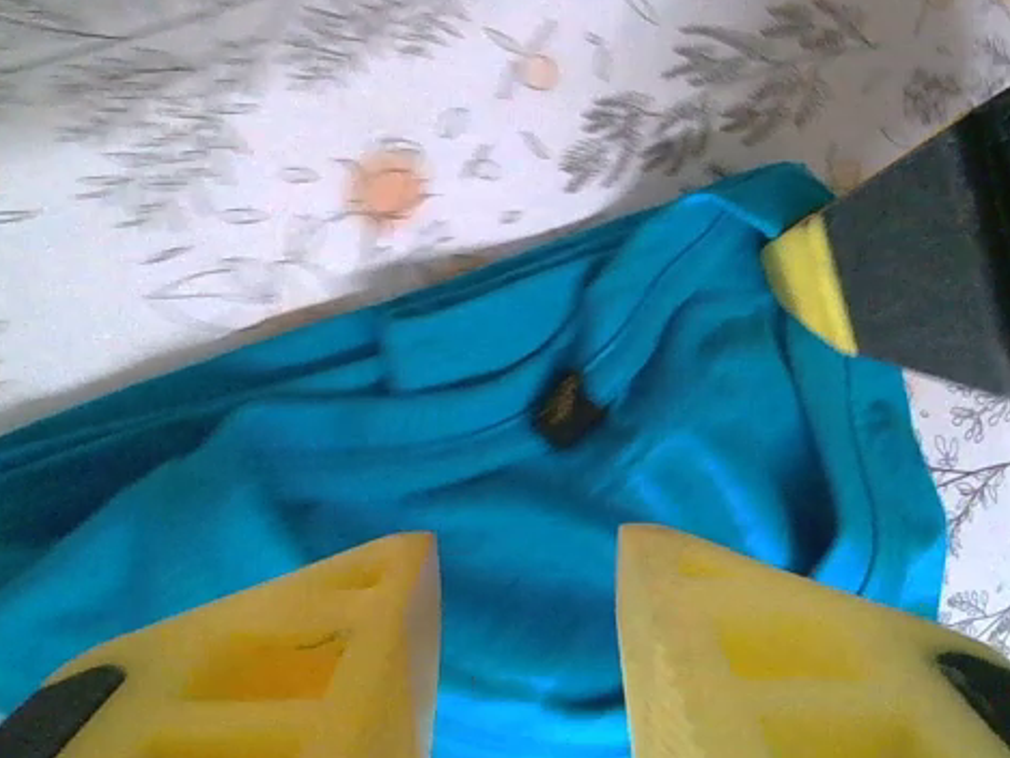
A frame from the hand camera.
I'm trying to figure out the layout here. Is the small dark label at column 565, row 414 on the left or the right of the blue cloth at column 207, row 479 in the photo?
right

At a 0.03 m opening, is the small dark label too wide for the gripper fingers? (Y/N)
N

